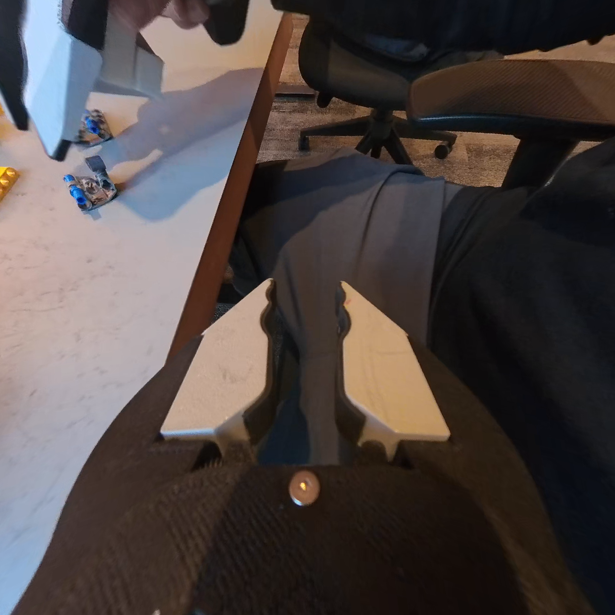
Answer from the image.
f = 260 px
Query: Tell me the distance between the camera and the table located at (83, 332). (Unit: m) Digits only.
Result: 0.129
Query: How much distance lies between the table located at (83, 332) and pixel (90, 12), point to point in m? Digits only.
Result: 0.139
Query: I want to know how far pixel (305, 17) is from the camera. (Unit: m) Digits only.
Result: 1.638
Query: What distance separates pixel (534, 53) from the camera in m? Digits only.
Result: 1.388
